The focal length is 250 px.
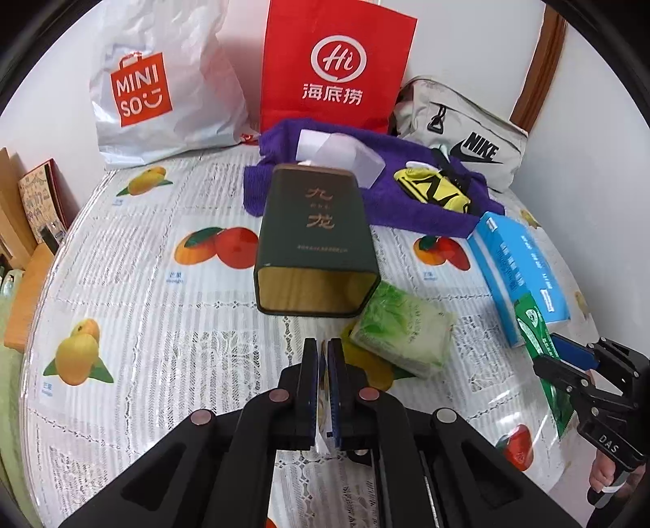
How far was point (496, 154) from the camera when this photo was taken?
0.380 m

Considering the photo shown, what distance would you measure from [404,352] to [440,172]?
0.972 feet

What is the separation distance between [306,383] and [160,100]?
34.6 centimetres

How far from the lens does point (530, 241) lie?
0.230 meters

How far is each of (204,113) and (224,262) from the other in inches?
8.87

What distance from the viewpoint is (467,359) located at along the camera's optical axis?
19.3cm

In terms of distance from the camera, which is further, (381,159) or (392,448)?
(381,159)

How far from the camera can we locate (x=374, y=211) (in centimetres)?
25.8

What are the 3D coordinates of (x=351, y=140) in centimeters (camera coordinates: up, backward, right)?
(20.1, -31.1, 4.3)

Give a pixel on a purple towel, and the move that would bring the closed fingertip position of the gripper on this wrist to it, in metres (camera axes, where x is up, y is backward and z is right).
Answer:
(406, 199), offset (0.126, -0.122, 0.095)

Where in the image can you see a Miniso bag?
[158, 89]

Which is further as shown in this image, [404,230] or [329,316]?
[404,230]

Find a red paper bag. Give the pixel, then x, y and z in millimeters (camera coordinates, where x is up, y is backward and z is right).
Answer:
(333, 68), at (329, -279, 20)

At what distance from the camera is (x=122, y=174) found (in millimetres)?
268

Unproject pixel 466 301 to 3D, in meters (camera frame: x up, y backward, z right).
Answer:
(-0.021, -0.233, 0.156)

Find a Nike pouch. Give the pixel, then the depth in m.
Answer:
[462, 130], 0.360 m

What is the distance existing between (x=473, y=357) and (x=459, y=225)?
0.167m

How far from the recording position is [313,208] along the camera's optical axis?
0.570ft

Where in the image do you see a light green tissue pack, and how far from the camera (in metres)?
(401, 335), 0.174 metres

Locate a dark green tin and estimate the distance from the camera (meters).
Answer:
(315, 239), 0.157 meters

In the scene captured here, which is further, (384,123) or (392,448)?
(384,123)

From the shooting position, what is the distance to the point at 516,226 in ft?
0.795

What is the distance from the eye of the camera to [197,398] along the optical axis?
0.142 metres
